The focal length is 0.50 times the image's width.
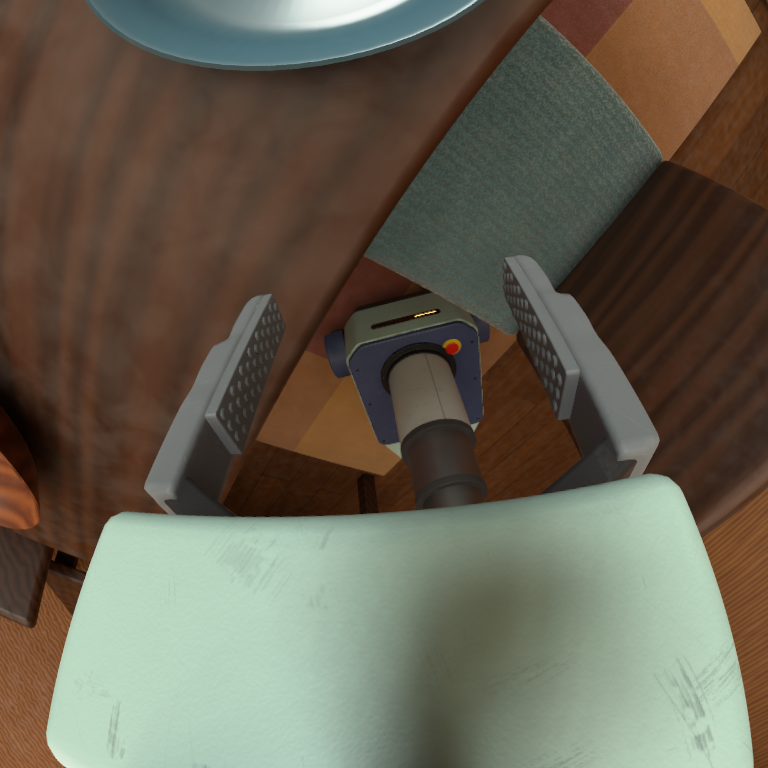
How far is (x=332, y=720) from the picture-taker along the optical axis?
2.6cm

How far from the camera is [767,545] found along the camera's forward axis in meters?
1.308

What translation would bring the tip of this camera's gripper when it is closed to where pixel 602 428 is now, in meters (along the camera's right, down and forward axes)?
(0.041, 0.041, -0.065)

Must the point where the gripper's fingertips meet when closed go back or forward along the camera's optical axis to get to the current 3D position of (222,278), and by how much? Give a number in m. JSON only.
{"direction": "forward", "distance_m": 0.075}

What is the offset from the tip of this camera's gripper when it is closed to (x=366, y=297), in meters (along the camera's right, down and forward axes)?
(-0.051, -0.212, 0.932)

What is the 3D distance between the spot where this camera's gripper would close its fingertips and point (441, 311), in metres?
0.822

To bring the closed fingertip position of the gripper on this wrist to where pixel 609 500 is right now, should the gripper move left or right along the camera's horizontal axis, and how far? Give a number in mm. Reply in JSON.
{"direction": "right", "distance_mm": 24}

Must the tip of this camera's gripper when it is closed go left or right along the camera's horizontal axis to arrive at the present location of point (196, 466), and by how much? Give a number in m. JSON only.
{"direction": "left", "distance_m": 0.045}

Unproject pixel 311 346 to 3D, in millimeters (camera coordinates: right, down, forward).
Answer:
(-222, -115, 1156)

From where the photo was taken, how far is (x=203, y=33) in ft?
0.320

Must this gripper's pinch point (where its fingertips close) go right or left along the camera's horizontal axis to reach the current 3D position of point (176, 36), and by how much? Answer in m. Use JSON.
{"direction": "left", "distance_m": 0.082}

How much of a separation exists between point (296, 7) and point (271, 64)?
49 millimetres

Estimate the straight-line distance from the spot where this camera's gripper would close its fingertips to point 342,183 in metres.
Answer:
0.089

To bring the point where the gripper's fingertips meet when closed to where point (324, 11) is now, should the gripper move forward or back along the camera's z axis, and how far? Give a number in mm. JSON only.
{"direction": "back", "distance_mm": 24}

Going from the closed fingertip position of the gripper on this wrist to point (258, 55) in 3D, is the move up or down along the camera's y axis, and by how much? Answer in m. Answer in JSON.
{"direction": "up", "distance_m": 0.089}

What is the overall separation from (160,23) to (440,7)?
0.111m

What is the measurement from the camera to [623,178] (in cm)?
47.1

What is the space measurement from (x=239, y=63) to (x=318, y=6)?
5.4cm

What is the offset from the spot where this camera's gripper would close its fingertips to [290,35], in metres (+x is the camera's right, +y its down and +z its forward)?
(-0.041, -0.113, -0.021)

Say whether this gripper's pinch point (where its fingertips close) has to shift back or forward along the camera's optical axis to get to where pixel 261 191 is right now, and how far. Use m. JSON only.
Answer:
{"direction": "forward", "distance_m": 0.044}
